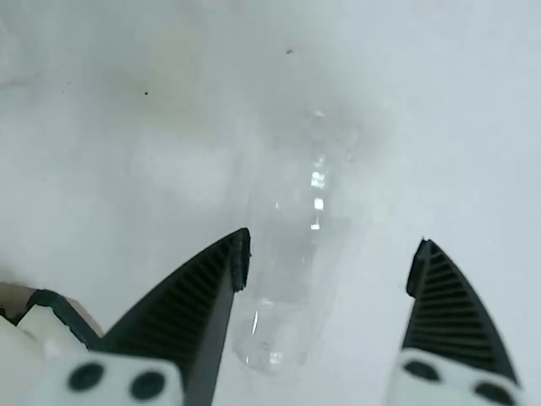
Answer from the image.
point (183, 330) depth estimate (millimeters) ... 91
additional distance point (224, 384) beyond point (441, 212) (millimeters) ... 80
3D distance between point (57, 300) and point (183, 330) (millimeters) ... 155
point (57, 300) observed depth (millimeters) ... 209
